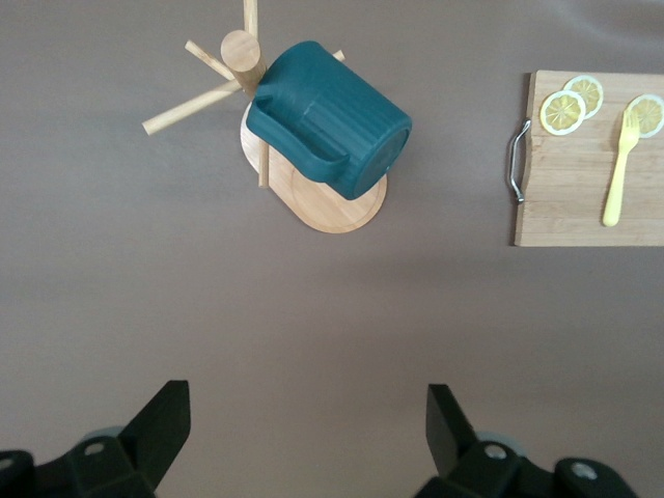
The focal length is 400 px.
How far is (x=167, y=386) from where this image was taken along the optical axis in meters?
0.142

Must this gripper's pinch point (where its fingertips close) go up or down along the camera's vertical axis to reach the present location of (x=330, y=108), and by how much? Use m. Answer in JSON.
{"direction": "up", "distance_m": 0.160}

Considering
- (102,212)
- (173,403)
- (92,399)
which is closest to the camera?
(173,403)

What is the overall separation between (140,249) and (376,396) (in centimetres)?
39.9

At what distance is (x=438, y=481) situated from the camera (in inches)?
3.44

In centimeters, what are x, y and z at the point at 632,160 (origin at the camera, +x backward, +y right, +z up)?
(-56.2, 41.9, 13.1)

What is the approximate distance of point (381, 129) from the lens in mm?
267

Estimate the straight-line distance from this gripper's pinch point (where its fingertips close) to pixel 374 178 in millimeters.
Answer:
197

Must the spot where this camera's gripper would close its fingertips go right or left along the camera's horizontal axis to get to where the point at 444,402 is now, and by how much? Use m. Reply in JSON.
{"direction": "right", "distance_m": 0.047}

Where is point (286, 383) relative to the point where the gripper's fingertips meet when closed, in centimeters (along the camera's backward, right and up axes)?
(-42.7, -6.1, -12.9)

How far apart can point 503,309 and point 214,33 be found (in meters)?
0.553

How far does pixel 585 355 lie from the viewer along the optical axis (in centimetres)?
62.9

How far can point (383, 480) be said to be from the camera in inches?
25.00

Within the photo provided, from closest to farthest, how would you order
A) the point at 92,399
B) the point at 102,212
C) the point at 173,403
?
1. the point at 173,403
2. the point at 102,212
3. the point at 92,399

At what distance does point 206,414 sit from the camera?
1.934 feet

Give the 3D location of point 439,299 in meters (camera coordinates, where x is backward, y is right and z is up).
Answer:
(-0.590, 0.153, -0.067)

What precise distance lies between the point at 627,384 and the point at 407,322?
15.23 inches

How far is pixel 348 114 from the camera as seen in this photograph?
26.9 cm

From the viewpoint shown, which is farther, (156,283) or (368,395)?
(368,395)

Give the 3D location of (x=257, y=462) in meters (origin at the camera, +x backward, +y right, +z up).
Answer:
(-0.610, -0.118, -0.319)

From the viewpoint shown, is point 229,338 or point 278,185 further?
point 229,338

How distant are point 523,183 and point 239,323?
44.7cm

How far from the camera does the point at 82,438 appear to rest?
1.898 feet

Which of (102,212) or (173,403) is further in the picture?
(102,212)

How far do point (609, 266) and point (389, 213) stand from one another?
352 millimetres

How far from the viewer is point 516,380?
62.5 cm

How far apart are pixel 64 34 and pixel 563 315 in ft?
2.566
